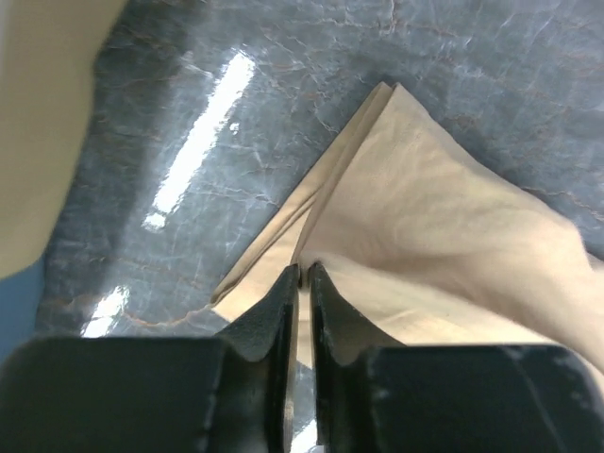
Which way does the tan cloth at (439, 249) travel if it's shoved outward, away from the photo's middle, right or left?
right
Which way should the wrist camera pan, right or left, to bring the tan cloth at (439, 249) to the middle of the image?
right
